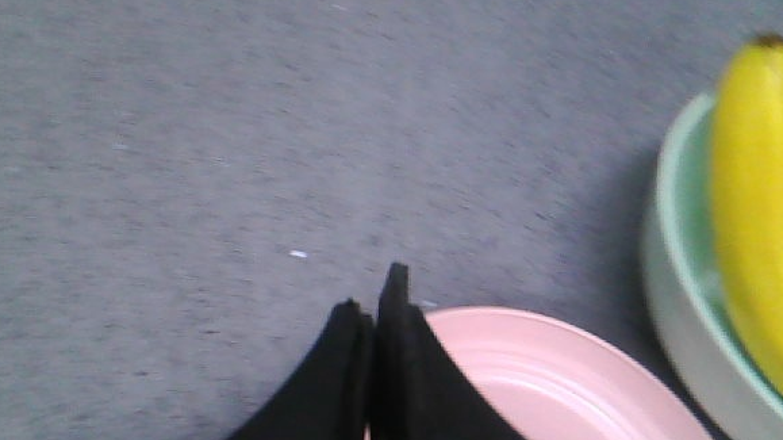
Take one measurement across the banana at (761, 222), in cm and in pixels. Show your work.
Actual size ~ 14.7 cm
Opposite edges: (754, 39), (768, 379)
Size in the image = sqrt((768 - 754)**2 + (379 - 39)**2) = 340 px
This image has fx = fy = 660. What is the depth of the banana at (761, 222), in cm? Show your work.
Depth = focal length * actual size / size in the image = 660 * 14.7 / 340 = 28.5 cm
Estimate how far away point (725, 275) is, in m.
0.293
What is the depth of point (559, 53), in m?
0.454
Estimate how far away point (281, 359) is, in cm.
32.1
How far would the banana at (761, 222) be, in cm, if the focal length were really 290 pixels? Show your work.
Depth = focal length * actual size / size in the image = 290 * 14.7 / 340 = 12.5 cm
